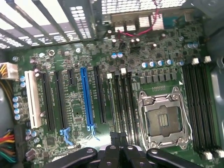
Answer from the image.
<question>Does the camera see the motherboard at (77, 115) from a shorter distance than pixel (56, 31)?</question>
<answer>no</answer>
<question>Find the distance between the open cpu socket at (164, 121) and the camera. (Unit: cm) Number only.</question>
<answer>22.1</answer>
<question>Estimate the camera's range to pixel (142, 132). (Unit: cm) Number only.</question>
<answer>22.0</answer>
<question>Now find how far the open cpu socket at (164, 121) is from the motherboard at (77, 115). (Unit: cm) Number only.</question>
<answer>14.1</answer>
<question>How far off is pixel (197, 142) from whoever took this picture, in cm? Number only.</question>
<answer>22.2</answer>
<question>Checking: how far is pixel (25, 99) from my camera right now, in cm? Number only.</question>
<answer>21.6</answer>
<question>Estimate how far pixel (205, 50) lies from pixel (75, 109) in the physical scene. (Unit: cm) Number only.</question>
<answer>23.8</answer>
